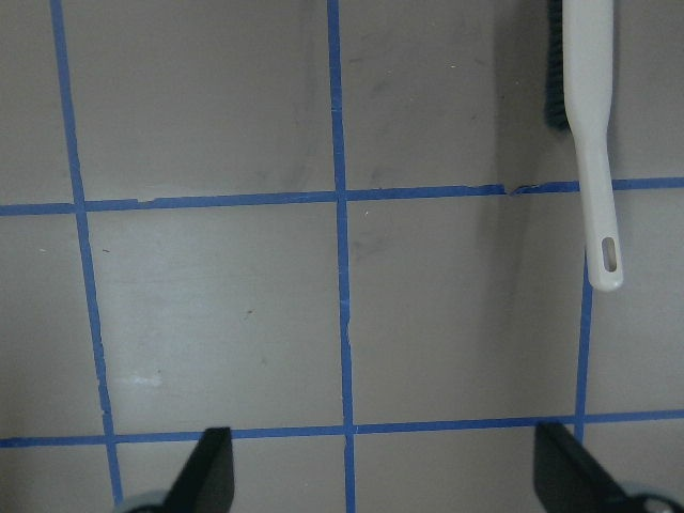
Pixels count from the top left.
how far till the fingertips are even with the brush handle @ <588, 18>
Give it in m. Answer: 0.250
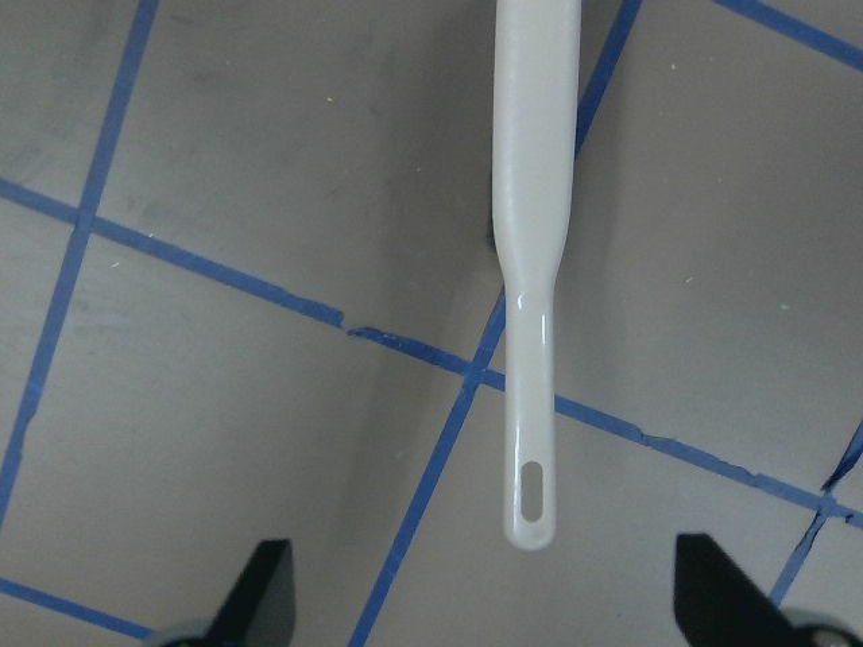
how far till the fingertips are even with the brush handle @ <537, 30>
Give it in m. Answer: 0.144
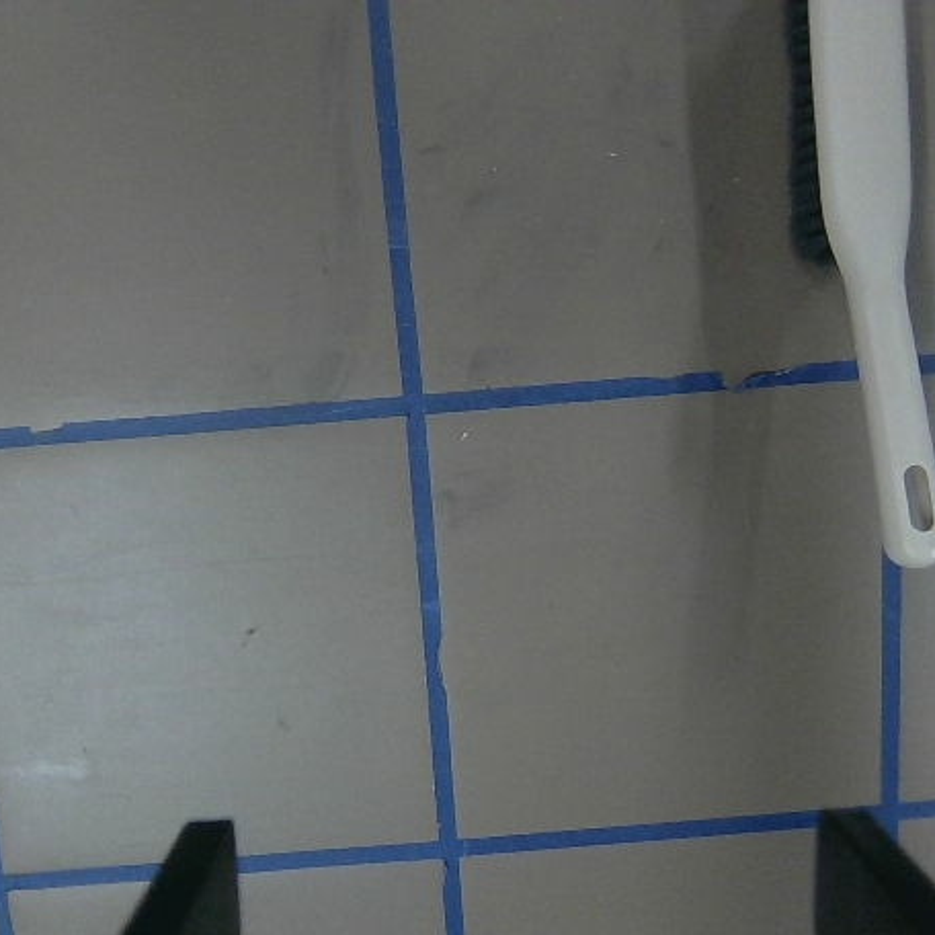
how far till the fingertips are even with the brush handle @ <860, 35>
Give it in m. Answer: 0.259
